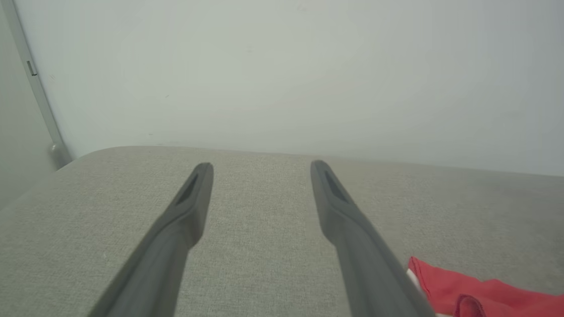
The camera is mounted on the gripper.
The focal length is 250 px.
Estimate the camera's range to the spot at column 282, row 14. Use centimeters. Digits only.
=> 51.5
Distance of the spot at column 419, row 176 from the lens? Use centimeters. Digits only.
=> 42.7
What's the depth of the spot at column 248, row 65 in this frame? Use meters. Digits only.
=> 0.567
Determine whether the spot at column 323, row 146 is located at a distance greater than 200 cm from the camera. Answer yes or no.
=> no
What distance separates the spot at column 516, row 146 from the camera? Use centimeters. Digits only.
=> 63.9
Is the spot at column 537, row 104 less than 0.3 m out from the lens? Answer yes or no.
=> no
